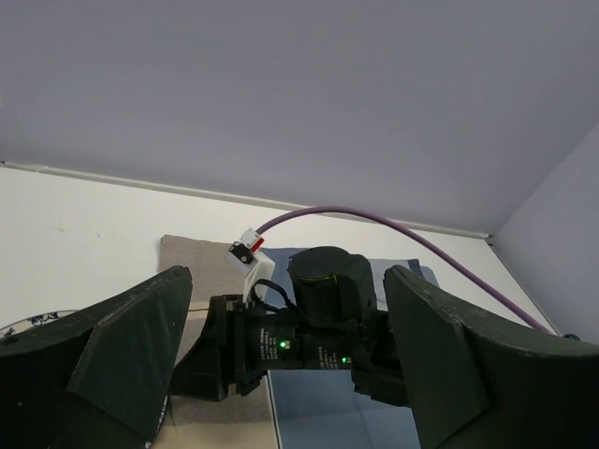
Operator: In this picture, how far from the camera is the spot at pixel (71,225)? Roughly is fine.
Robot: I'd estimate 56 centimetres.
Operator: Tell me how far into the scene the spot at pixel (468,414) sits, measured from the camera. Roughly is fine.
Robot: It's 8 centimetres away.
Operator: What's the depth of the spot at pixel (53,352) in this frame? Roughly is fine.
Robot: Somewhere near 7 centimetres.
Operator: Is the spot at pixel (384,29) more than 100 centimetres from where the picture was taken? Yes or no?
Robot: No
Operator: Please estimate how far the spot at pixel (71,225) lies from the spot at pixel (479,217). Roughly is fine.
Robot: About 93 centimetres.
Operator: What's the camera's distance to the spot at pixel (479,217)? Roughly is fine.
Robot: Approximately 97 centimetres.
